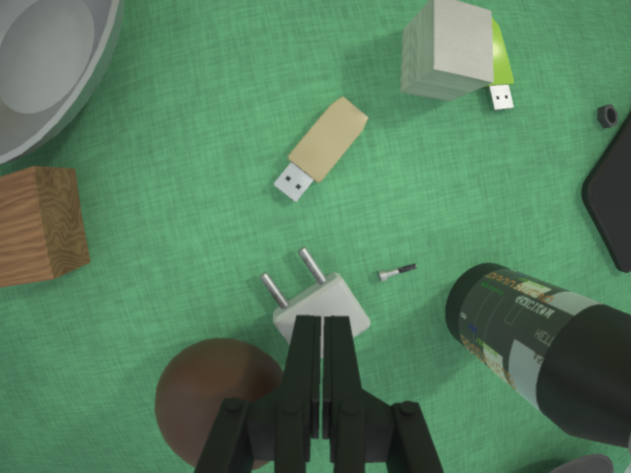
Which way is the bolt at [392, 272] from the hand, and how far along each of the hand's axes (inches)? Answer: Should be 1.2 in to the right, 0.4 in up and 1.3 in forward.
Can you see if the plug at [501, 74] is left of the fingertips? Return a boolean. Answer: false
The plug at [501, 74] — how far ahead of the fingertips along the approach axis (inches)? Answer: Something like 2.4 in.
